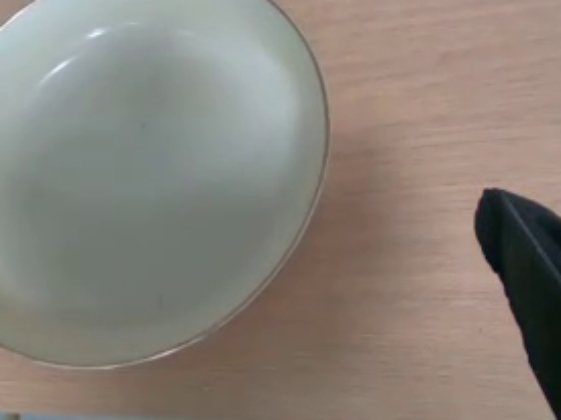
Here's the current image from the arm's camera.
* **est. distance point [247, 261] to the dish @ [121, 160]:** 0.068 m.
* **sensor-to-dish @ [121, 160] distance:** 0.258 m.
* **distance from point [378, 211] to point [249, 158]:** 0.050 m.
* **sensor-to-point [247, 261] distance:** 0.232 m.
* **camera range to point [249, 158]:** 0.250 m.
